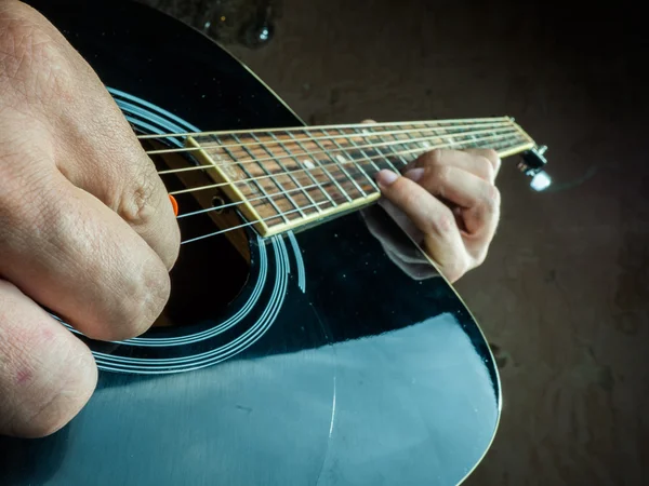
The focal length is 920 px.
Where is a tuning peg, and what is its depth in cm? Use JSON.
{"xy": [535, 167], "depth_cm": 94.7}
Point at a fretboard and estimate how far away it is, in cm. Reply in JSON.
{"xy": [333, 163], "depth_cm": 68.9}
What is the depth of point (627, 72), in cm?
115.8
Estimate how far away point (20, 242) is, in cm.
41.8
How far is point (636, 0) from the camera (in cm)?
116.2
